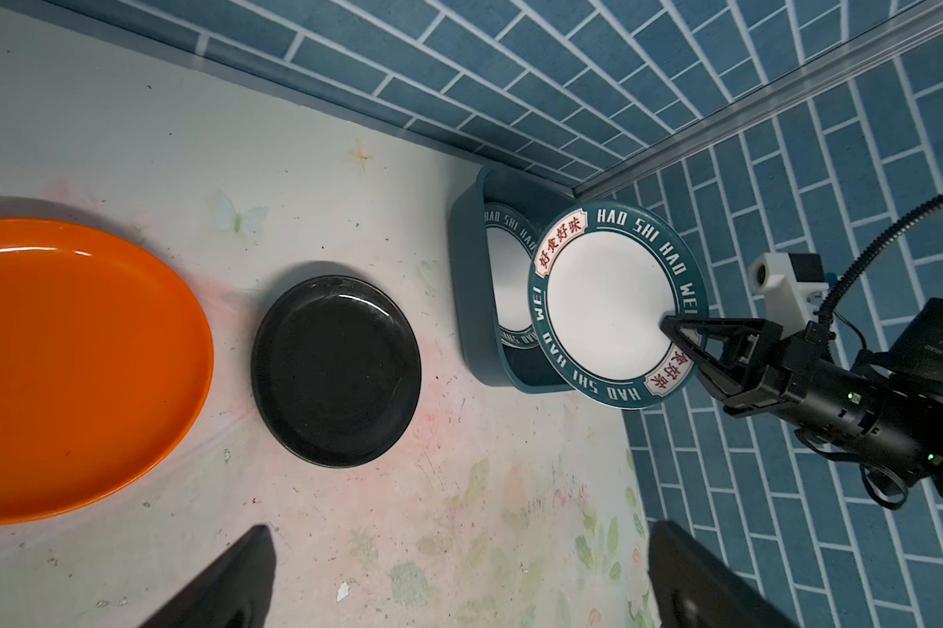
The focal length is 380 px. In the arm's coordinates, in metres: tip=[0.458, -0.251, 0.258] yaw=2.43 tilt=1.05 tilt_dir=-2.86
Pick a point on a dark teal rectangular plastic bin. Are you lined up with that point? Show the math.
Dark teal rectangular plastic bin: at (502, 366)
Where the gripper would land if lowered straight down: (217, 484)
Error right in the image ≈ 0.213 m
Error up in the image ≈ 0.095 m
Image right, in the arm's axes = (cos(yaw), sin(yaw)) = (cos(2.43), sin(2.43)) = (-0.757, 0.653)
Image up, in the arm's axes = (-sin(yaw), cos(yaw)) = (-0.653, -0.757)
Move = error right * image right + error up * image up = 0.213 * (-0.757, 0.653) + 0.095 * (-0.653, -0.757) = (-0.223, 0.067) m
Goal = tip + move = (0.458, -0.251) + (-0.223, 0.067) = (0.235, -0.184) m
Distance to move = sqrt((-0.223)^2 + 0.067^2) = 0.233 m
Lined up (within 0.02 m)? 0.233 >= 0.02, so no
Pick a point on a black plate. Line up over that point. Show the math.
Black plate: at (336, 361)
Where the gripper would land if lowered straight down: (217, 484)
Error right in the image ≈ 0.070 m
Error up in the image ≈ 0.088 m
Image right, in the arm's axes = (cos(yaw), sin(yaw)) = (cos(2.43), sin(2.43)) = (-0.757, 0.653)
Image up, in the arm's axes = (-sin(yaw), cos(yaw)) = (-0.653, -0.757)
Move = error right * image right + error up * image up = 0.070 * (-0.757, 0.653) + 0.088 * (-0.653, -0.757) = (-0.110, -0.021) m
Goal = tip + move = (0.458, -0.251) + (-0.110, -0.021) = (0.348, -0.272) m
Distance to move = sqrt((-0.110)^2 + (-0.021)^2) = 0.112 m
Lined up already (within 0.02 m)? 0.112 >= 0.02, so no
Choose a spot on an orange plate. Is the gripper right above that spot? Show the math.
Orange plate: at (71, 340)
Where the gripper would land if lowered straight down: (217, 484)
Error right in the image ≈ -0.091 m
Error up in the image ≈ 0.078 m
Image right, in the arm's axes = (cos(yaw), sin(yaw)) = (cos(2.43), sin(2.43)) = (-0.757, 0.653)
Image up, in the arm's axes = (-sin(yaw), cos(yaw)) = (-0.653, -0.757)
Move = error right * image right + error up * image up = -0.091 * (-0.757, 0.653) + 0.078 * (-0.653, -0.757) = (0.018, -0.118) m
Goal = tip + move = (0.458, -0.251) + (0.018, -0.118) = (0.476, -0.369) m
Distance to move = sqrt(0.018^2 + (-0.118)^2) = 0.119 m
Lined up (within 0.02 m)? 0.119 >= 0.02, so no
